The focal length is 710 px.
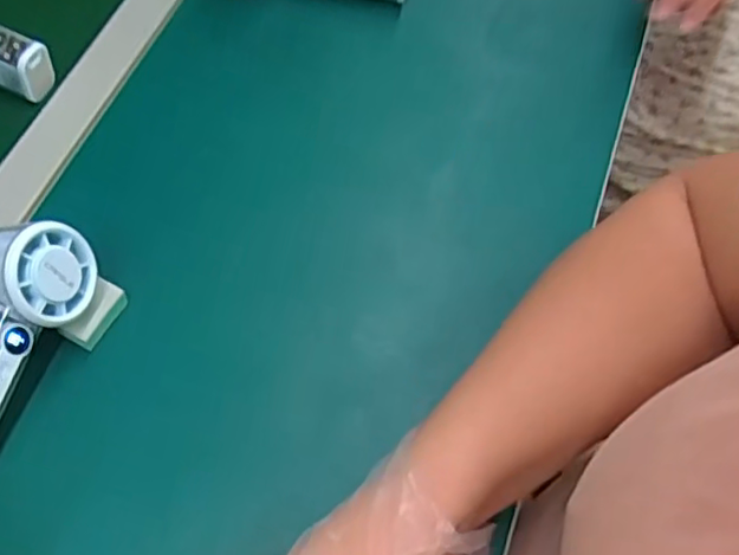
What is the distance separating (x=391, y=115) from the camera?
887mm

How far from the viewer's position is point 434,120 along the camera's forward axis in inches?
36.00

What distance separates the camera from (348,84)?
80.3cm

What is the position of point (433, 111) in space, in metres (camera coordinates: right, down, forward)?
(0.069, -0.195, 0.894)

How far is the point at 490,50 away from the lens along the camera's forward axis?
885 mm

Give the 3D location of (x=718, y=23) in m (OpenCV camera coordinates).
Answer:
(0.351, -0.257, 0.824)

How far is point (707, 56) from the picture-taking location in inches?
34.12

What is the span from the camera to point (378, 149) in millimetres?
918

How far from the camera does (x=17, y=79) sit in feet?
1.68

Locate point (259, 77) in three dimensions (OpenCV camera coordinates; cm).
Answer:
(-12.1, -21.0, 77.3)

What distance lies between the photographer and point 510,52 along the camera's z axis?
35.20 inches

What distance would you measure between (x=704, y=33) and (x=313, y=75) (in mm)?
415

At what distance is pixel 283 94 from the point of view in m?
0.80
